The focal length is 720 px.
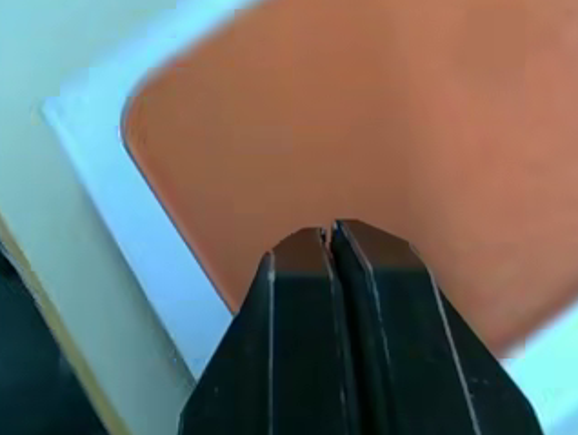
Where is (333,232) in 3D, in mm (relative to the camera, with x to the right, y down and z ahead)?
(6, 2, 88)

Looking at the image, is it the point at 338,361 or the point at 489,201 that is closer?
the point at 338,361

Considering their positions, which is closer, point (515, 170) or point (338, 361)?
point (338, 361)

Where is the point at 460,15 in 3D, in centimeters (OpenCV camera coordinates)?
(2.9, -3.4, 11.9)

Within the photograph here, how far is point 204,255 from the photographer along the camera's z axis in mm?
113

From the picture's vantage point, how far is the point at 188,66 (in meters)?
0.129

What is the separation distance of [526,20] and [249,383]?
82 millimetres

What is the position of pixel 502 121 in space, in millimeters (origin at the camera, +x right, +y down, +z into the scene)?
(33, -15, 109)

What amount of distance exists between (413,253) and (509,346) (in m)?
0.027

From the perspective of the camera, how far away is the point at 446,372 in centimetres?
6.5

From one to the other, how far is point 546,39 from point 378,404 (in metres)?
0.075

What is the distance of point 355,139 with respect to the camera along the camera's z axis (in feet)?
0.374

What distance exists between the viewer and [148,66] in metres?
0.132

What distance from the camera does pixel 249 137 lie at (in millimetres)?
119

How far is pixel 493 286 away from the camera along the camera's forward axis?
10.0 centimetres

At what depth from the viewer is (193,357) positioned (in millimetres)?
108

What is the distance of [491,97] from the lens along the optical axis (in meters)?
0.111

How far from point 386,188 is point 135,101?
50 millimetres

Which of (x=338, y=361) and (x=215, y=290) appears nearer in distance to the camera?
(x=338, y=361)

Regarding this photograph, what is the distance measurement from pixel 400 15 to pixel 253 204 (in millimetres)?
42
